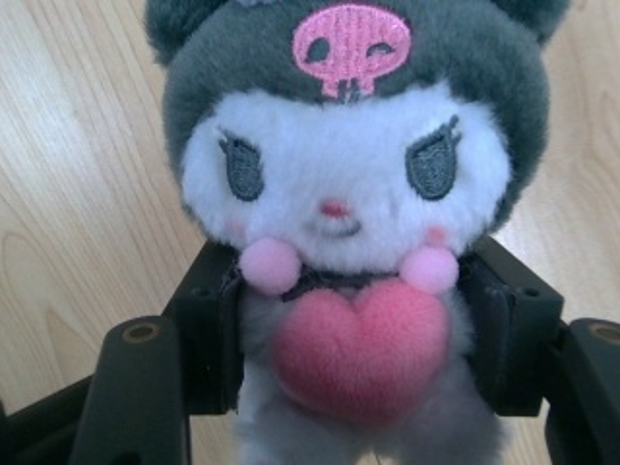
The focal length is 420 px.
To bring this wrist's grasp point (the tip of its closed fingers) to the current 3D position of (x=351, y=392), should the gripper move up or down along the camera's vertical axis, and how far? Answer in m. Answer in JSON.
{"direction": "down", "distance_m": 0.020}

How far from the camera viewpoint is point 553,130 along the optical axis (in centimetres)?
18.9

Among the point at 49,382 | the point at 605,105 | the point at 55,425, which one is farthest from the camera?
the point at 49,382

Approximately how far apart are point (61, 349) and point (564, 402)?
22.3cm

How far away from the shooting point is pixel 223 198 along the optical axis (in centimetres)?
7.4

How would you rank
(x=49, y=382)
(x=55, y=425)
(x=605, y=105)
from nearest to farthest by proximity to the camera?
1. (x=55, y=425)
2. (x=605, y=105)
3. (x=49, y=382)

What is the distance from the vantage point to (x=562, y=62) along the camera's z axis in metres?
0.186

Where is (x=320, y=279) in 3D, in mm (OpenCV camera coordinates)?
(2, 9, 78)

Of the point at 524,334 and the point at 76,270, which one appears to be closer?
the point at 524,334

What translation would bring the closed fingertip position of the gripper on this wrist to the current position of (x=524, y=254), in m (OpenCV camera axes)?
(0.091, 0.004, 0.084)

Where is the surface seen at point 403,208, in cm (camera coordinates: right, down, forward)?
(1.6, -0.4, 7.0)

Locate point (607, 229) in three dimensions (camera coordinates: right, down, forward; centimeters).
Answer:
(13.8, -0.1, 19.4)

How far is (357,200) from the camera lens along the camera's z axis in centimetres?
7.0

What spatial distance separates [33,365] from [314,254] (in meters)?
0.208

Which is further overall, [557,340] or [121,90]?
[121,90]

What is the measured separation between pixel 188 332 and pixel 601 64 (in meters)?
0.209

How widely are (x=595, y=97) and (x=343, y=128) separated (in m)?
0.177

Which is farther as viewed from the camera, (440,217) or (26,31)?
(26,31)

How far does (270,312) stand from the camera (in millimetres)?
79

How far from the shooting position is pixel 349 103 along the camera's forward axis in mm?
66

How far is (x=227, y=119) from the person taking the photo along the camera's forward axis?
0.226ft

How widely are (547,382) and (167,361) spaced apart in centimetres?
6.3

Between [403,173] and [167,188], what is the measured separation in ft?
0.508

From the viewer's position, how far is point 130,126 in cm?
19.6

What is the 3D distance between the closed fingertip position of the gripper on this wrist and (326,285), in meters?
0.035

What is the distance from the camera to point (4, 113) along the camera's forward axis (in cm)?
19.8

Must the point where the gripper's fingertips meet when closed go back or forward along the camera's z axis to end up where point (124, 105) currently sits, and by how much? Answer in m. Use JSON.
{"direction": "forward", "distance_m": 0.083}
